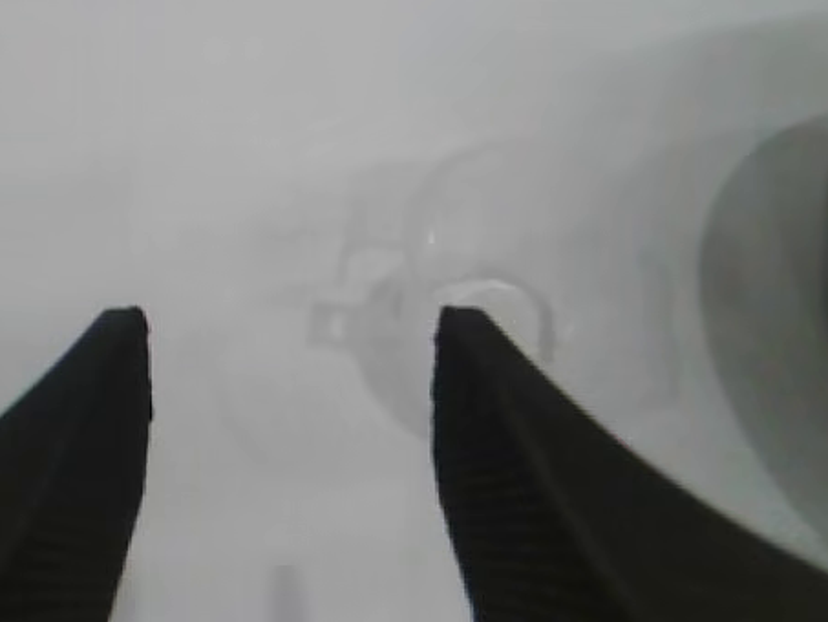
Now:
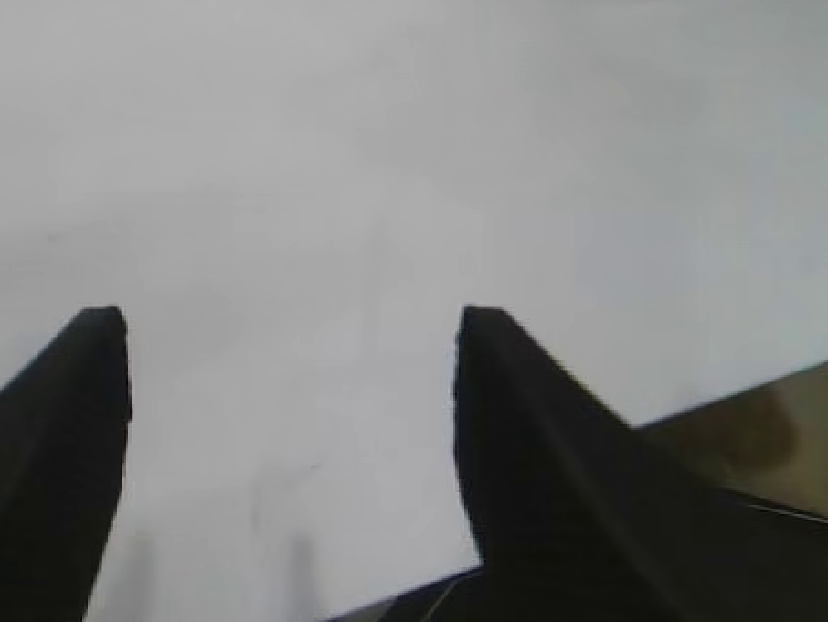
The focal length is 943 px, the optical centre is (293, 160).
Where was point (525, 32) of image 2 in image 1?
out of view
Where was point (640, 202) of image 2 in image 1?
out of view
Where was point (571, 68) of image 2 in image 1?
out of view
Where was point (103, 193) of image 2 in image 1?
out of view
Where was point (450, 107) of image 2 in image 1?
out of view
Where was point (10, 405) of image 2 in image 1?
on the gripper
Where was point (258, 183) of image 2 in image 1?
out of view
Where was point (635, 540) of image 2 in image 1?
on the gripper
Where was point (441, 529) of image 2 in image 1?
out of view
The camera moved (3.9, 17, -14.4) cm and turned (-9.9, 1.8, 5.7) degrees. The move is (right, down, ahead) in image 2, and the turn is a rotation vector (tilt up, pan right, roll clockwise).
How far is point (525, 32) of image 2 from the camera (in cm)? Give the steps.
Match in image 1: out of view, so can't triangulate
Estimated depth ≈ 40.2 cm
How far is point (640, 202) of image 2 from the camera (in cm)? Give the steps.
Match in image 1: out of view, so can't triangulate
Estimated depth ≈ 36.6 cm
